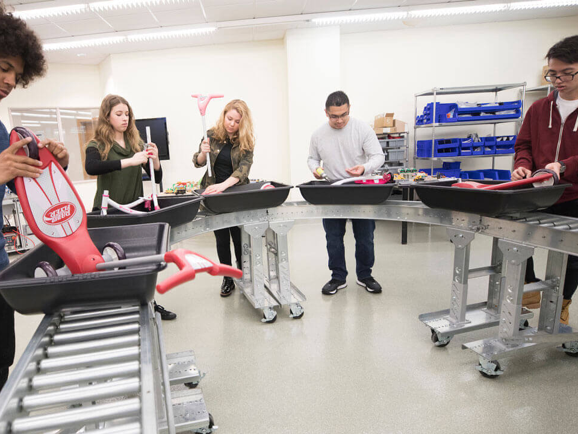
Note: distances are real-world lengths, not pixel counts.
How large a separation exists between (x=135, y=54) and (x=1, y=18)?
5558mm

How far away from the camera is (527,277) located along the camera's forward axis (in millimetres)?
2307

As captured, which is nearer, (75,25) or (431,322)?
(431,322)

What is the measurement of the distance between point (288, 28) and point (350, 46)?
106 cm

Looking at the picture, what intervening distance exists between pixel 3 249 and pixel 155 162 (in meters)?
1.11

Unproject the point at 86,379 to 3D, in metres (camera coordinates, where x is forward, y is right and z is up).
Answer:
(0.56, -0.32, -0.26)

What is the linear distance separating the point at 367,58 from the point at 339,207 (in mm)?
4418

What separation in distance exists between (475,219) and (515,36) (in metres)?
5.42

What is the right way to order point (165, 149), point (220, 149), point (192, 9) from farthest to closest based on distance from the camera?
point (165, 149) → point (192, 9) → point (220, 149)

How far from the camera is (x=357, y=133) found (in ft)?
8.91

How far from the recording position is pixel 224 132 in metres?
2.57

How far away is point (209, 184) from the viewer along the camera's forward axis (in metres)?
2.51

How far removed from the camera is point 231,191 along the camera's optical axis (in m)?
1.93

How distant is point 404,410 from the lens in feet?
5.39

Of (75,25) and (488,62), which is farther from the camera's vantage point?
(488,62)

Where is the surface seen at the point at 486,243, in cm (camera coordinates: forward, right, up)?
(435, 216, -30)

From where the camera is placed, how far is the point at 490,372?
6.08ft

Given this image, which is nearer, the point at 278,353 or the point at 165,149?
the point at 278,353

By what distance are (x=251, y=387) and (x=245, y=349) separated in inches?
13.9

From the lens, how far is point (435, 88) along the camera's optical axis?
17.5 feet

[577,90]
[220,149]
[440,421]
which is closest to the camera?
[440,421]

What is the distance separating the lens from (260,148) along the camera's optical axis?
609 cm

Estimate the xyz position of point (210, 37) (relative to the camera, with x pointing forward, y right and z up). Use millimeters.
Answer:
(5386, -1172, 2650)
